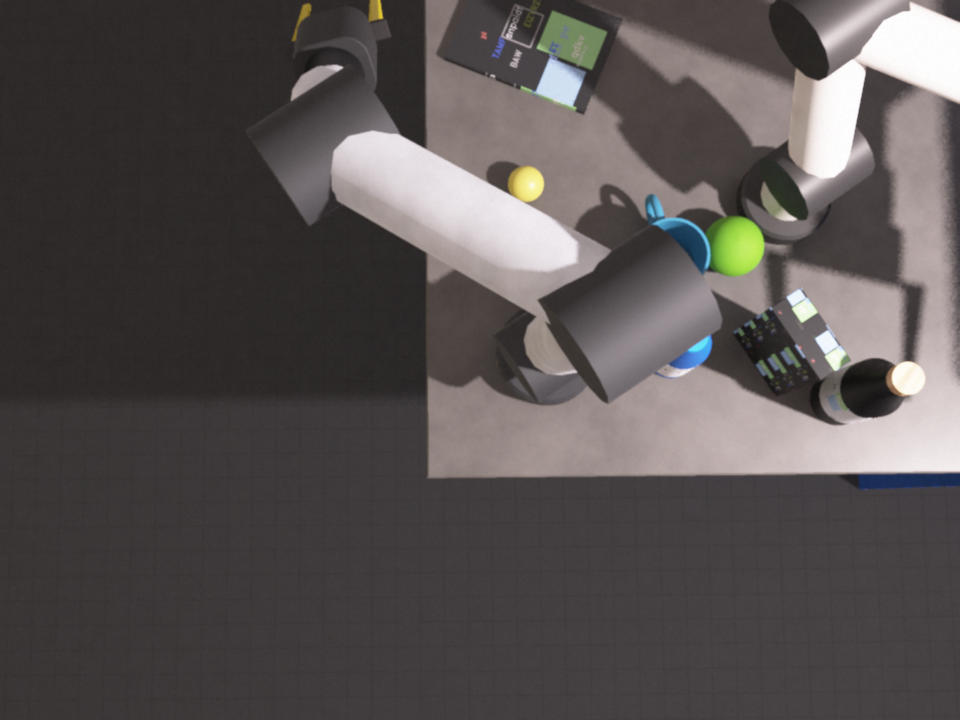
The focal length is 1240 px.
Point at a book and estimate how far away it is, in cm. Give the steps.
Location: (536, 46)
Edge pixels: (463, 12), (602, 66)
Span in pixels = sqrt((602 - 463)**2 + (66 - 12)**2) = 149 px
True span ~ 17.2 cm
Distance from the camera = focal length * true span / span in pixels = 1240 * 17.2 / 149 = 143.1 cm
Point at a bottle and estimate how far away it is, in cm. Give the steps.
Location: (864, 391)
Edge pixels: (858, 362), (876, 417)
Span in pixels = sqrt((876 - 858)**2 + (417 - 362)**2) = 58 px
True span ~ 5.7 cm
Distance from the camera = focal length * true span / span in pixels = 1240 * 5.7 / 58 = 121.9 cm
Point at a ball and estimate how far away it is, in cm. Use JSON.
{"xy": [525, 183], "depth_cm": 137.0}
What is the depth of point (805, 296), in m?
1.21
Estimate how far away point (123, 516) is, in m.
2.30
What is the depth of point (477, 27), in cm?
142.0
